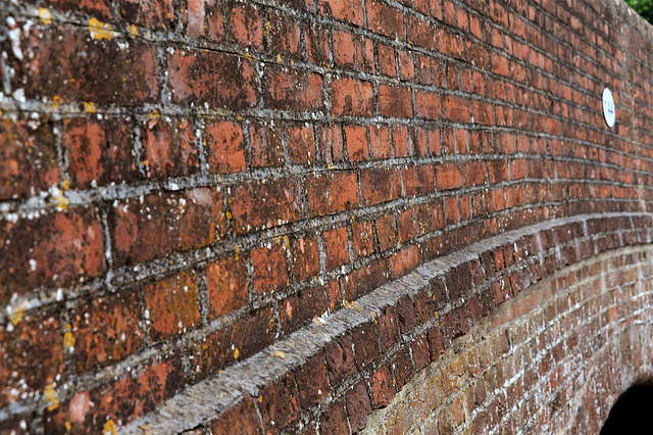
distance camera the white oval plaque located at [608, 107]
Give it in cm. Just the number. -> 476.9
